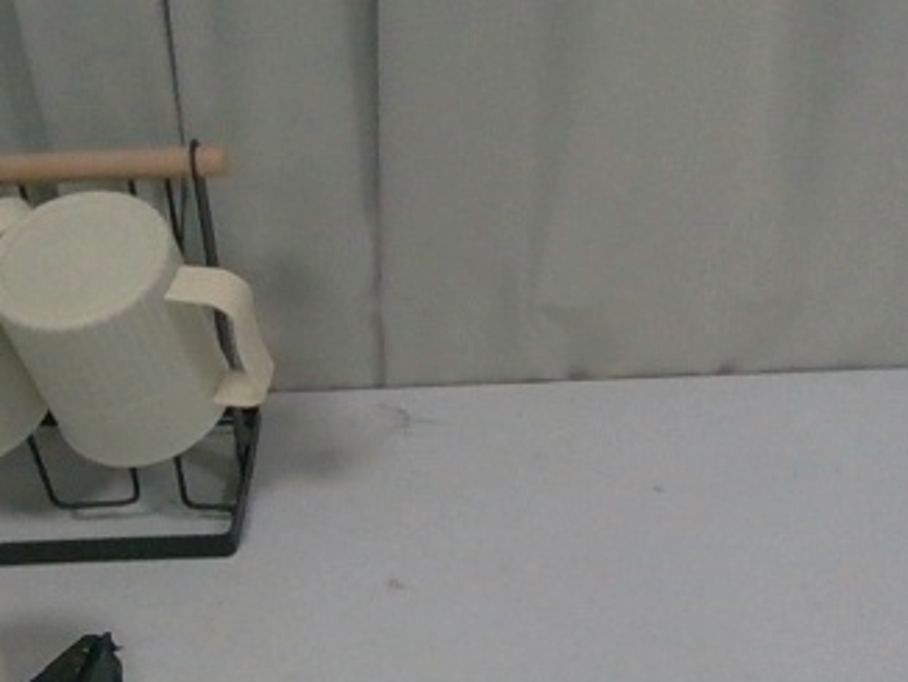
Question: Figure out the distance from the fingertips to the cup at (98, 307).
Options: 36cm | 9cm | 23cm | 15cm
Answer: 36cm

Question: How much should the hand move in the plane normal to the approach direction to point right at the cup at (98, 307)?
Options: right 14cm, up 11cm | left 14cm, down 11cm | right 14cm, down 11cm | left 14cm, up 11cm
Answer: left 14cm, down 11cm

